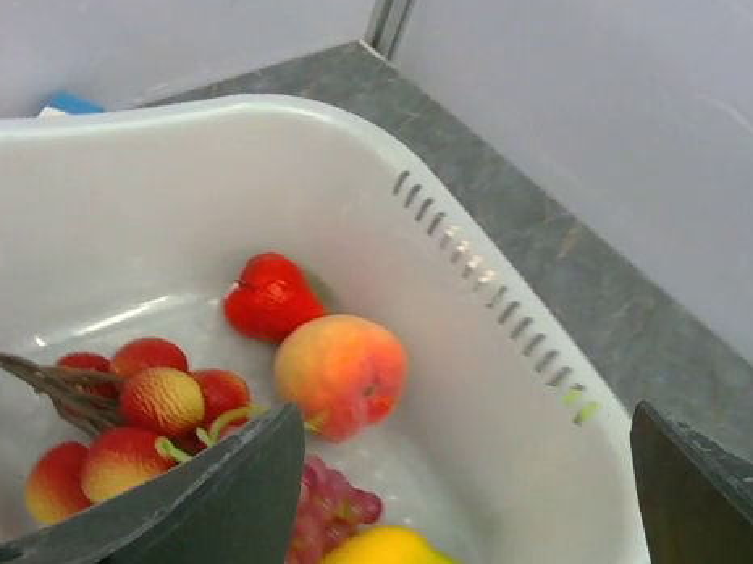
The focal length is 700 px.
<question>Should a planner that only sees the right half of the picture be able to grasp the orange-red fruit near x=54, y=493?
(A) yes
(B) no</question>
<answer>B</answer>
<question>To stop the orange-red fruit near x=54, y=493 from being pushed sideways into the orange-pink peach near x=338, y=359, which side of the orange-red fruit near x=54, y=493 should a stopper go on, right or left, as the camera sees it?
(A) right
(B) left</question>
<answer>A</answer>
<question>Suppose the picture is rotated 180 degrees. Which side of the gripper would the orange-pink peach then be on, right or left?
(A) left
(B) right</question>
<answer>B</answer>
